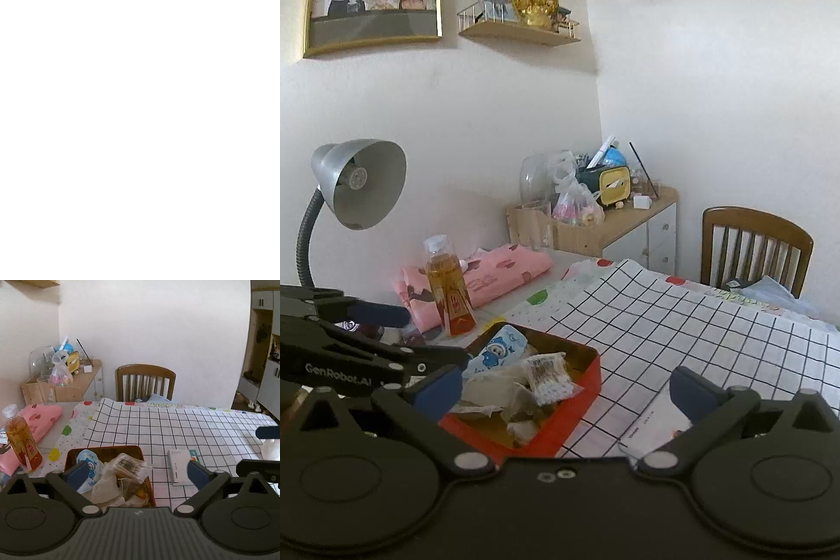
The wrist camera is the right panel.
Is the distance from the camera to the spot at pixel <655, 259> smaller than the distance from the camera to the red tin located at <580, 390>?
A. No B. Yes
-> A
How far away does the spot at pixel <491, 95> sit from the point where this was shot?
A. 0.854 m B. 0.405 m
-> A
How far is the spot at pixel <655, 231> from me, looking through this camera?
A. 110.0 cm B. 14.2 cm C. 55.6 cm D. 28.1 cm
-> A
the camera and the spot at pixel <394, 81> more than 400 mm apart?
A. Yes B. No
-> A
